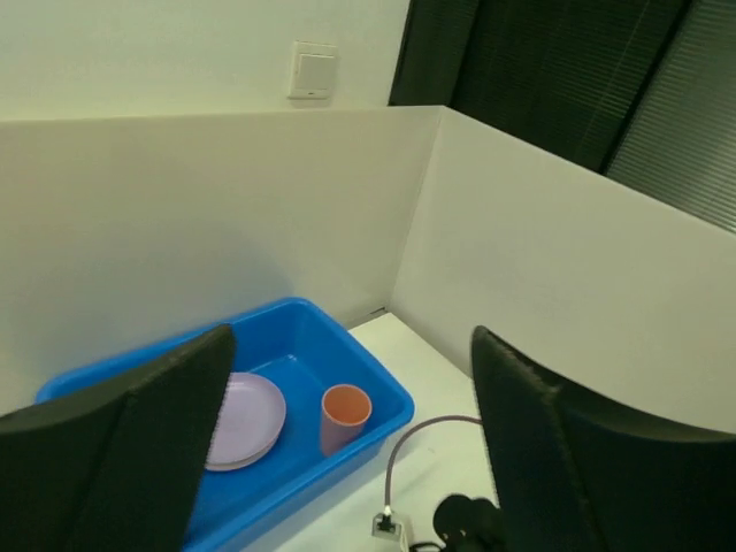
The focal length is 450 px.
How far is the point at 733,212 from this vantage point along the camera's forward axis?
3.312 ft

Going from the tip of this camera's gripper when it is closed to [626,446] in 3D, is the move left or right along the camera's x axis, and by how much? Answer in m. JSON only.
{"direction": "right", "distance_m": 0.040}

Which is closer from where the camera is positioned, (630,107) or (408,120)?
(408,120)

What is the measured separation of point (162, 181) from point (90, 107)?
0.412 ft

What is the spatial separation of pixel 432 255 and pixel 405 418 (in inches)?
17.99

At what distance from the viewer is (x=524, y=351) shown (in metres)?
0.973

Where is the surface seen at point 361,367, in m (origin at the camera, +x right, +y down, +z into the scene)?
(-0.012, 0.165, 0.859)

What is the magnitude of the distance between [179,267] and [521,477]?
725mm

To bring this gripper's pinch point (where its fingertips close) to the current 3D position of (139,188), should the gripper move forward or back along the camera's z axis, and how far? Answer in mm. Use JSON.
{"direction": "forward", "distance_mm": 467}

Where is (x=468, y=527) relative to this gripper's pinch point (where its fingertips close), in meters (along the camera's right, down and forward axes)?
(0.119, 0.260, 0.353)

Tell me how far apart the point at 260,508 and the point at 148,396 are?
57.6 centimetres

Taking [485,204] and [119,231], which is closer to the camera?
[119,231]

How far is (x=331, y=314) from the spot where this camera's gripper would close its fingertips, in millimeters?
960

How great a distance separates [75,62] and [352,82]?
457 millimetres

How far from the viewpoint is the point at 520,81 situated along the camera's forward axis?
4.268 feet

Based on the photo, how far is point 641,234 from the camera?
742mm

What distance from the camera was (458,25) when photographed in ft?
4.393

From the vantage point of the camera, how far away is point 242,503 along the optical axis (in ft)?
2.381

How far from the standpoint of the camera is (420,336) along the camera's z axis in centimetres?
117.1

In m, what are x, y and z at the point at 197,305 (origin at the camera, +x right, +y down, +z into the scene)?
(-0.306, 0.045, 0.807)

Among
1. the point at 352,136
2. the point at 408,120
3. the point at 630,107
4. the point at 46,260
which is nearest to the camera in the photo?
the point at 46,260

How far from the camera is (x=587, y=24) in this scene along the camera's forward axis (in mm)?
1134

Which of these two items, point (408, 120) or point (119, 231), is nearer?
point (119, 231)

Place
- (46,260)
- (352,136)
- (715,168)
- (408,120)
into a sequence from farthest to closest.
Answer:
(715,168) → (408,120) → (352,136) → (46,260)

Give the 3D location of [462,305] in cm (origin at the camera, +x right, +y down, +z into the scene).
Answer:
(22.4, 5.9, 106.7)

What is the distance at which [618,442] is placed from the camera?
0.061 m

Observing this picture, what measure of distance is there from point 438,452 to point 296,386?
1.033 ft
